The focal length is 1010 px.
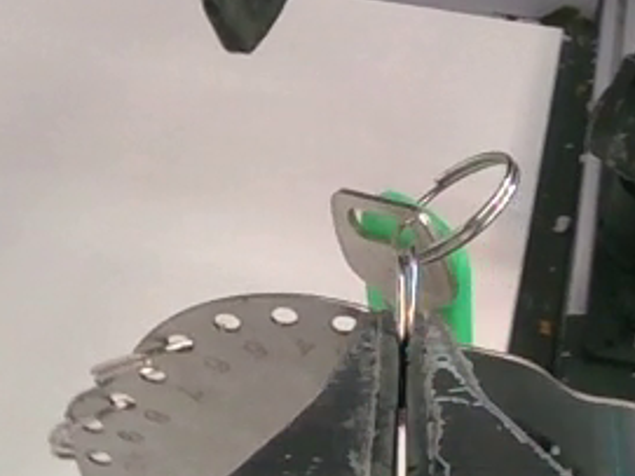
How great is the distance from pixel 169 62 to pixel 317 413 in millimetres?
733

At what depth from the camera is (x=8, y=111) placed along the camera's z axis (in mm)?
773

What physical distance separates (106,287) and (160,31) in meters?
0.275

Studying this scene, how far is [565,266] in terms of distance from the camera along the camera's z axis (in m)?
0.656

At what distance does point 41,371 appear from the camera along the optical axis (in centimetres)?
61.1

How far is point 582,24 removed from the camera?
33.41 inches

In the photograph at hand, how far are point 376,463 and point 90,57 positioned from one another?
765 mm

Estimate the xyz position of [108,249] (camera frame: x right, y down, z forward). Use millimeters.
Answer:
(-134, 7, 676)

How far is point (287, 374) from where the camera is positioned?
0.510 feet

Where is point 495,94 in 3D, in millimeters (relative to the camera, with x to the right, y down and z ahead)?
(141, -112, 776)

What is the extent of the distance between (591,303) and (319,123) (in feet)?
0.829

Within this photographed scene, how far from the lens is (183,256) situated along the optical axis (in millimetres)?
670

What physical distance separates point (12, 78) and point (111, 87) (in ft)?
0.257

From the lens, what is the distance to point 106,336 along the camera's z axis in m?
0.628

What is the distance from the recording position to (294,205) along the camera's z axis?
0.699 m

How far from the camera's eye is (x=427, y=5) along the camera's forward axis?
930 mm

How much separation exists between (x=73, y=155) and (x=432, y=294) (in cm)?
61.9

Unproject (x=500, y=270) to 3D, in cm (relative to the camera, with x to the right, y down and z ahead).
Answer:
(12.1, 2.1, 65.6)
